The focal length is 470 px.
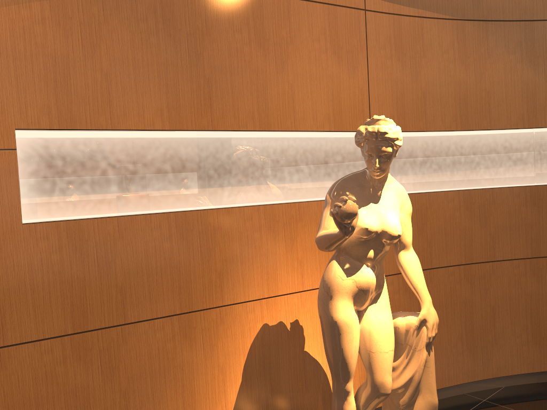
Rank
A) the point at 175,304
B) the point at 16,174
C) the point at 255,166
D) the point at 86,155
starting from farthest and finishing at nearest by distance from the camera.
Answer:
the point at 255,166 → the point at 175,304 → the point at 86,155 → the point at 16,174

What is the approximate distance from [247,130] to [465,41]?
1.74 m

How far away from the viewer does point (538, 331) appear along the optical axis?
3399 millimetres

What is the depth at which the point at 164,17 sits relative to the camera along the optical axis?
7.60ft

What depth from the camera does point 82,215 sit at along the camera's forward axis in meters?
2.15

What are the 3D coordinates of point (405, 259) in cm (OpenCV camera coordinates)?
(62, 26, 224)

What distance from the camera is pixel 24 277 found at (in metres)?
2.04

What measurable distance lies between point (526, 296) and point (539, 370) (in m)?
0.55

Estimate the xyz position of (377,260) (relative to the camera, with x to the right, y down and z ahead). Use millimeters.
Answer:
(483, 258, 2193)

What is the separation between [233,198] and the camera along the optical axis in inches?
98.9

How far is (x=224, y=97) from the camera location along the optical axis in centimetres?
247

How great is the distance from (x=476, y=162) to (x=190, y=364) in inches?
90.5

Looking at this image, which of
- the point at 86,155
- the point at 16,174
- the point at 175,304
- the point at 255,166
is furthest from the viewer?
the point at 255,166

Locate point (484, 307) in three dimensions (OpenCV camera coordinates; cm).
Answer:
(148, 72, 332)

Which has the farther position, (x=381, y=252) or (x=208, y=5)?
(x=208, y=5)

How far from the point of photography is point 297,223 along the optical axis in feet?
8.87

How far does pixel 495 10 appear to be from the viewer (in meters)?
3.26

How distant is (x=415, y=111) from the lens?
10.2 ft

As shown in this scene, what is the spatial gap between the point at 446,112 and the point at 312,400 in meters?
2.04

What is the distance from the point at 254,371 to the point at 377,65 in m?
1.97

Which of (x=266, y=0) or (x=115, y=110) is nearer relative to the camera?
(x=115, y=110)

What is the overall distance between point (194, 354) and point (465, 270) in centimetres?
195

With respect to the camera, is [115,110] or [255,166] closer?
[115,110]
